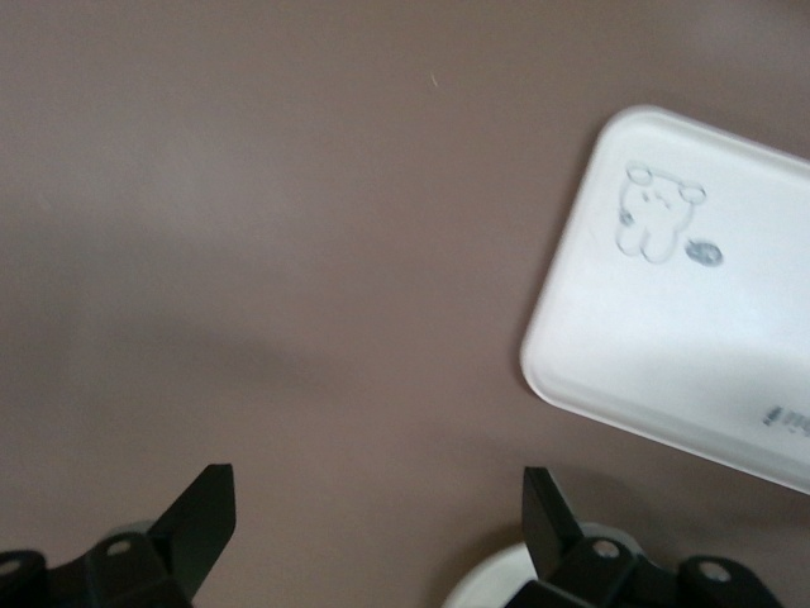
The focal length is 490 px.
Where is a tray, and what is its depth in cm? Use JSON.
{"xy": [689, 318], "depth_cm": 35.0}
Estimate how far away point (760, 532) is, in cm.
36.3
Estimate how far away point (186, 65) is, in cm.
35.4
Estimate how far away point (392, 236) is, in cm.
35.7
